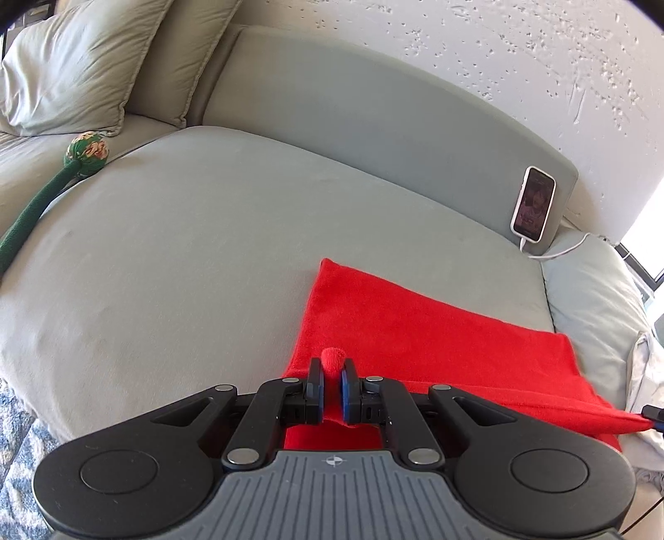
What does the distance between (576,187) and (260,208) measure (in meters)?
0.816

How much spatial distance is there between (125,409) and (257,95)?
65.0cm

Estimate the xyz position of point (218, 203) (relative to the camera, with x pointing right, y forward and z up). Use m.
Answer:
(-0.152, 0.367, 0.113)

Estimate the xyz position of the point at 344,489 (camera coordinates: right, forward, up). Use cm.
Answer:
(0.2, 5.0, -3.8)

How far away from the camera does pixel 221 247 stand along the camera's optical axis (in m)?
0.312

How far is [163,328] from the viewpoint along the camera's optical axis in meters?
0.216

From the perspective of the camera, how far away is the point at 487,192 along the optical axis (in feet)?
1.863

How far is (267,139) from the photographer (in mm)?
559

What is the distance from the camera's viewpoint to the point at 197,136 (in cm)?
49.7

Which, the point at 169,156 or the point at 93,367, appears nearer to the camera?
the point at 93,367

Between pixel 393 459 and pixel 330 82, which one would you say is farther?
pixel 330 82

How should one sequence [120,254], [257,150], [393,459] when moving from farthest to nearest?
[257,150] > [120,254] > [393,459]

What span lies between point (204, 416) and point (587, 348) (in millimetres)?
548

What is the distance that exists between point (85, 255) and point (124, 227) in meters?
0.062

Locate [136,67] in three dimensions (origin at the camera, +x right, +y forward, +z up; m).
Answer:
(-0.413, 0.409, 0.464)

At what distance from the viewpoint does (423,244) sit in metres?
0.445

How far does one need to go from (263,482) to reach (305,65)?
28.01 inches

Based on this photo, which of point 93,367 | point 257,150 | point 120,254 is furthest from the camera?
point 257,150

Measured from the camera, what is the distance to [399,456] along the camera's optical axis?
6.0cm

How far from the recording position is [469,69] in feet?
1.763

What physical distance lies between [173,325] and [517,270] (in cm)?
54.9

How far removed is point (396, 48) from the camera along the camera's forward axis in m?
0.553

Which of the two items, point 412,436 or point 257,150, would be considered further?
point 257,150
